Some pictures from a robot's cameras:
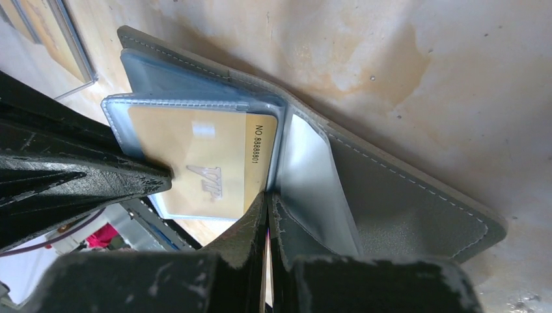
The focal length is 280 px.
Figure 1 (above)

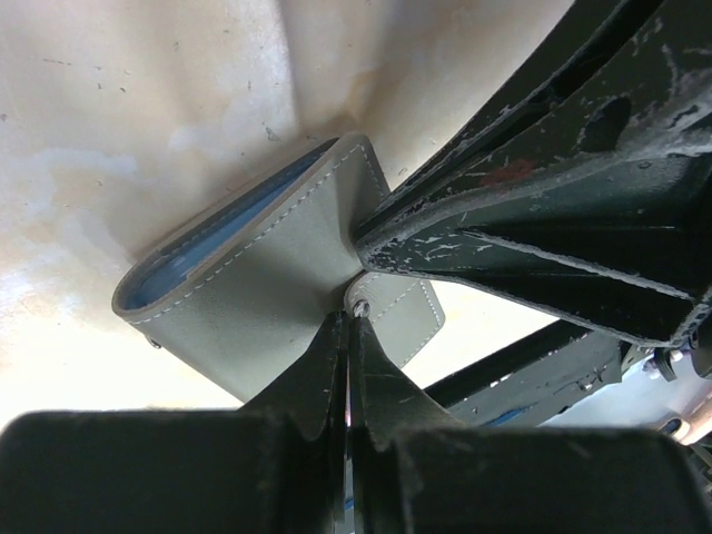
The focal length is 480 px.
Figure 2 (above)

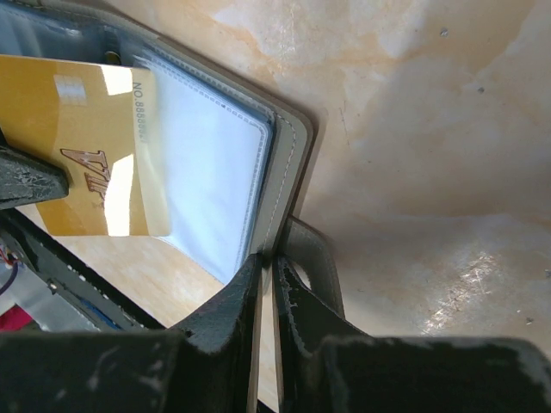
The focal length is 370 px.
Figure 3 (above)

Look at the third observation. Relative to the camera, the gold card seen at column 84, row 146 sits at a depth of 14 centimeters.
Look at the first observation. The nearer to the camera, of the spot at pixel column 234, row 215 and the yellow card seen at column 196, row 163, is the yellow card seen at column 196, row 163.
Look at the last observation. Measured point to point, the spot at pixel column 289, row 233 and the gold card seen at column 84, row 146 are 8 centimeters apart.
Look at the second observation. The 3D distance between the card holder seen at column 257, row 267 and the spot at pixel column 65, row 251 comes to 5 centimeters.
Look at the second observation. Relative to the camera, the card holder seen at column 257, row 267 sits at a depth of 13 centimeters.
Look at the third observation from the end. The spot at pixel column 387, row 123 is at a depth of 9 centimeters.
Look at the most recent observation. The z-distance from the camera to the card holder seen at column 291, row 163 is 11 centimeters.
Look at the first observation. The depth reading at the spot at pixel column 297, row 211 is 12 centimeters.
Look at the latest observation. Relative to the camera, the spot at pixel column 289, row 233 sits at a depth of 13 centimeters.
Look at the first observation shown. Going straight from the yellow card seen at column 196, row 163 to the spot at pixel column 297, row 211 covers 5 centimeters.
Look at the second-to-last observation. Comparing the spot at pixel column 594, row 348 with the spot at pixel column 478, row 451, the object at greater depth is the spot at pixel column 594, row 348.
